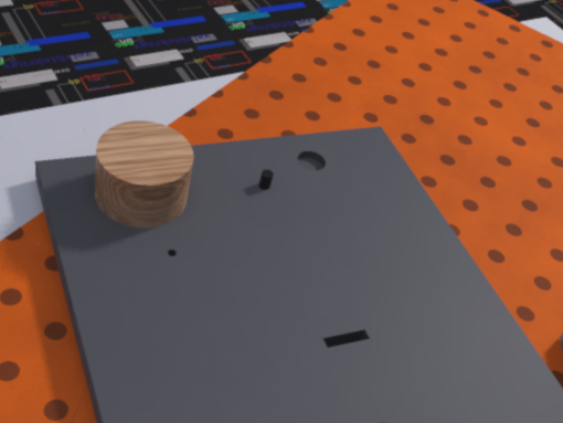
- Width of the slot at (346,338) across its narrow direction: 5 millimetres
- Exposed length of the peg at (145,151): 29 millimetres
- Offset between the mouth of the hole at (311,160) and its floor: 5 millimetres
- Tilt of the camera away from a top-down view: 47 deg
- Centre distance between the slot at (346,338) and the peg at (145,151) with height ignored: 126 millimetres
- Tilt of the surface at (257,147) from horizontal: 0 deg
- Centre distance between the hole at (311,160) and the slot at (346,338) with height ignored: 121 millimetres
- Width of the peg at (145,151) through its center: 47 millimetres
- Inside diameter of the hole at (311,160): 16 millimetres
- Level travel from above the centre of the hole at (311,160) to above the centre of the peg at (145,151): 102 millimetres
